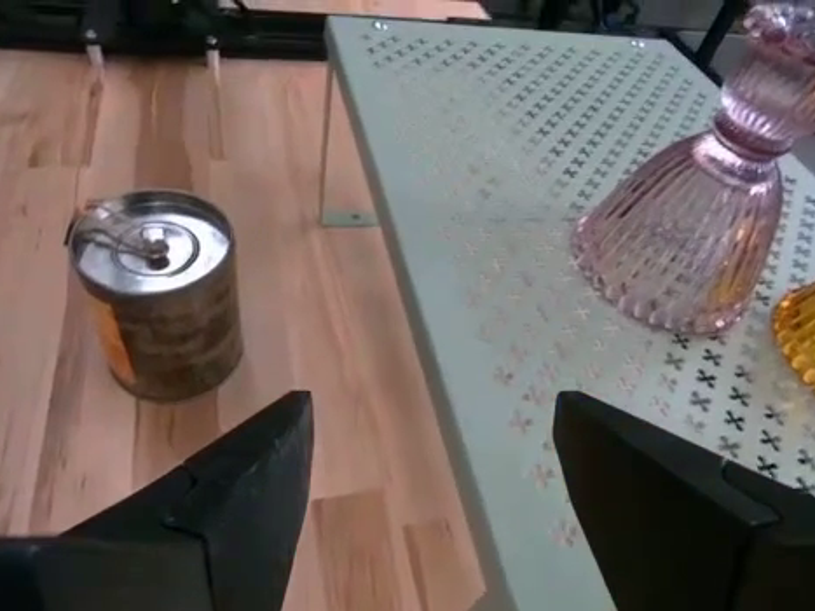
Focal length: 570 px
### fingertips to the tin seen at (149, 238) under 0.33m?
yes

